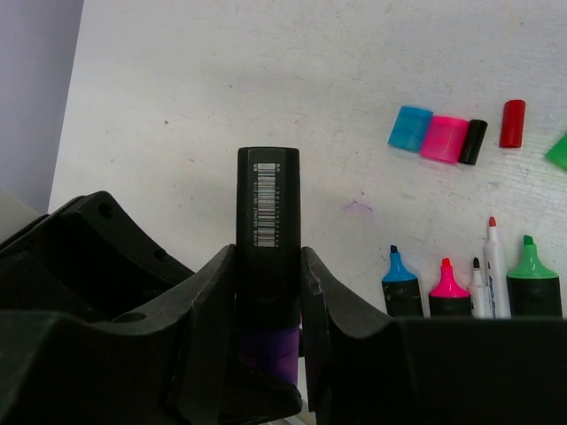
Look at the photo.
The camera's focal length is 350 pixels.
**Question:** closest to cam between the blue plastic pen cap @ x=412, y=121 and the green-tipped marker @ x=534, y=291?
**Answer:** the green-tipped marker

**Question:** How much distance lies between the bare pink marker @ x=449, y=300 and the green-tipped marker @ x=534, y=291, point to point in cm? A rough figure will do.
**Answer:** 5 cm

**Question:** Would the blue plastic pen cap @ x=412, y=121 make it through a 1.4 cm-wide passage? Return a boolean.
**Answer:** false

